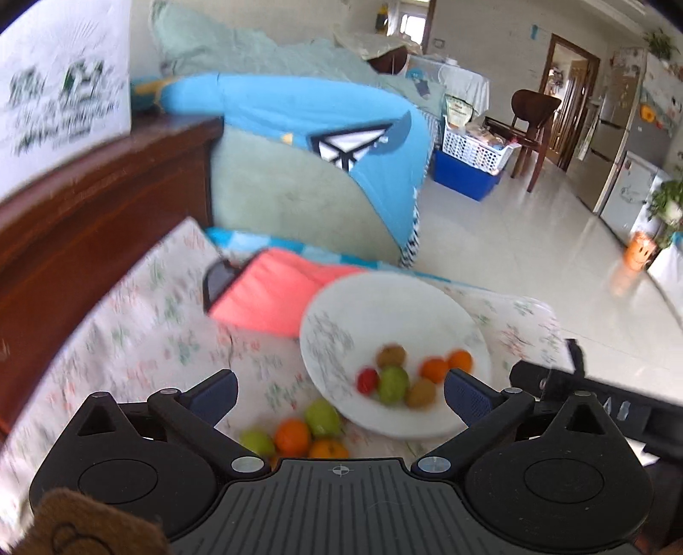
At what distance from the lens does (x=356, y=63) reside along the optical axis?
1.407m

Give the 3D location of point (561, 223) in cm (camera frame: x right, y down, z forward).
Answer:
(150.5, -49.2, 177.0)

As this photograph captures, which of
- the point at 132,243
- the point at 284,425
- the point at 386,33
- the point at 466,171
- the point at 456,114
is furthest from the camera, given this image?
the point at 386,33

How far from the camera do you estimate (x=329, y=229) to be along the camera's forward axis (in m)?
0.465

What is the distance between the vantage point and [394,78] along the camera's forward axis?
156.4 centimetres

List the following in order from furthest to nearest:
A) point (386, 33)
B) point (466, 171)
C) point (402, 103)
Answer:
point (386, 33)
point (466, 171)
point (402, 103)

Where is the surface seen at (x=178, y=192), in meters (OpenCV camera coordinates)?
(-0.223, -0.140, 0.378)

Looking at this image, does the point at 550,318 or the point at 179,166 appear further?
the point at 550,318

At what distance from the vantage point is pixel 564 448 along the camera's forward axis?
0.056 m

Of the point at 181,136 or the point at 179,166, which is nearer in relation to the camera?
the point at 181,136

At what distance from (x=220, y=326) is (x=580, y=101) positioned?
509.1 cm

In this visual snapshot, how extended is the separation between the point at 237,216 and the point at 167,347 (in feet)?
0.879

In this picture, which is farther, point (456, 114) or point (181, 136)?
point (456, 114)

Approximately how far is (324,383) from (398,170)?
27.9 centimetres

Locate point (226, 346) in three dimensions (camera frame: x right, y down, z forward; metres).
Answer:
(-0.118, 0.052, 0.307)

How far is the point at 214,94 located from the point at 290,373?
403 mm

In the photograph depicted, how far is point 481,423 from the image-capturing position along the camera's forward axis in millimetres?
75

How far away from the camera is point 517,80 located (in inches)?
123.59

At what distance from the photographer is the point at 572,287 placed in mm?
1170

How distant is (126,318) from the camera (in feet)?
0.948

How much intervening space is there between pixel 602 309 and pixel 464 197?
97.4 centimetres

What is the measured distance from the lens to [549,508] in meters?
0.040

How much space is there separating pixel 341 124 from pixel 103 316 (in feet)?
1.179
